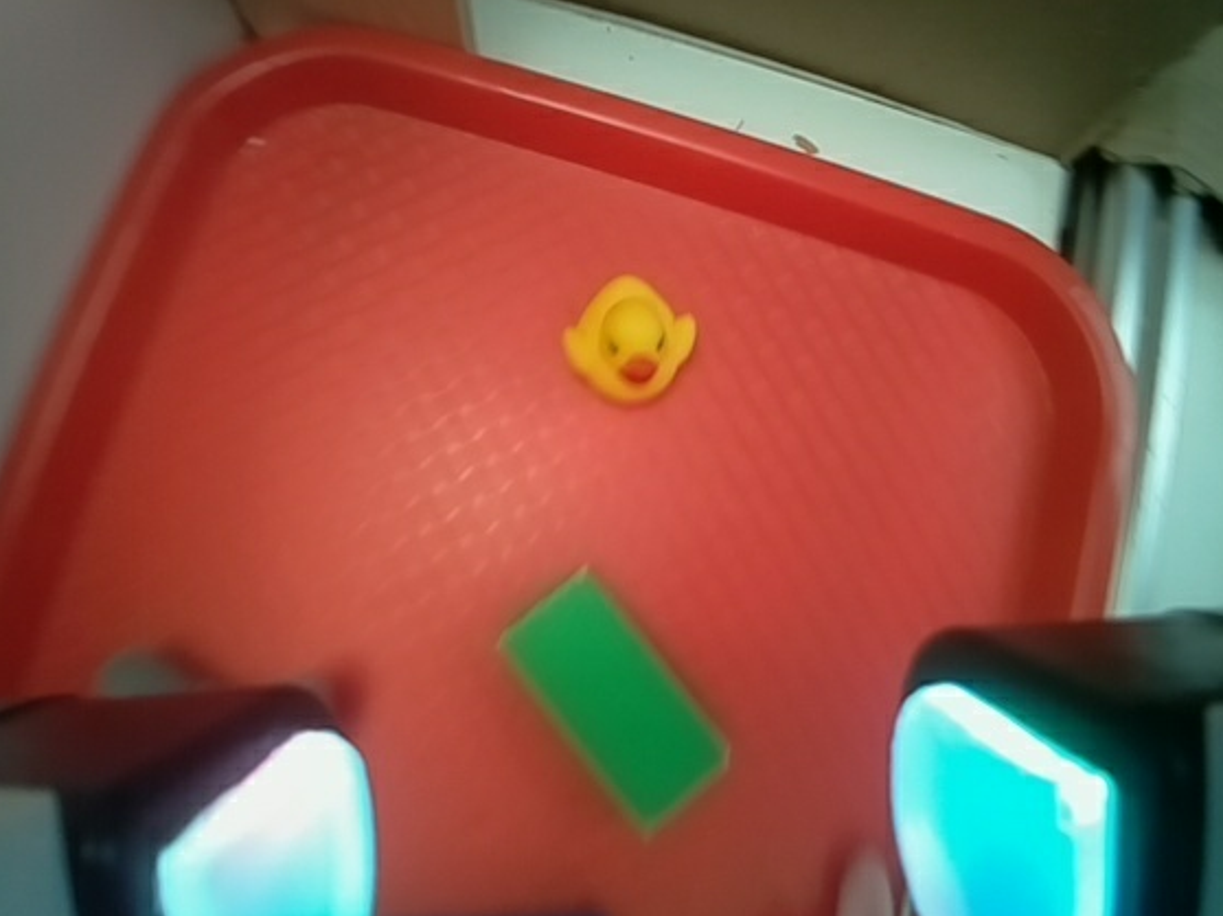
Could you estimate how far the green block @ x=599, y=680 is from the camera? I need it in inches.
approx. 8 in
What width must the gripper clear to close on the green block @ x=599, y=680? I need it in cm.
approx. 3 cm
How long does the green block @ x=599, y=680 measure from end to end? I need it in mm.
approx. 66 mm
